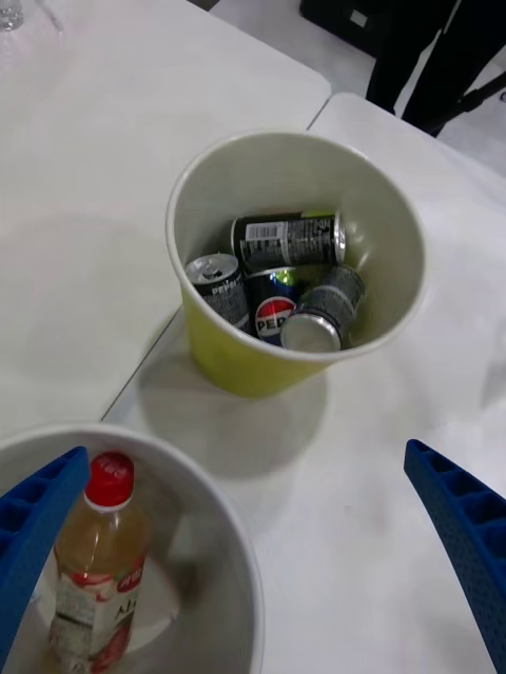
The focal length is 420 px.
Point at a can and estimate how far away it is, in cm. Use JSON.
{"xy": [322, 311], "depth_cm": 34.5}
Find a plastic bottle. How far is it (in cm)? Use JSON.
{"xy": [94, 565], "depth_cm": 28.3}
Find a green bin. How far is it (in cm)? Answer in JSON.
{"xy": [226, 358], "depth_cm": 35.5}
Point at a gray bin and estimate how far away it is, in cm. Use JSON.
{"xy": [226, 547], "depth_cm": 25.5}
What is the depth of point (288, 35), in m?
2.040
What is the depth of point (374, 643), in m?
0.425
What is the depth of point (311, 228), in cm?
39.0
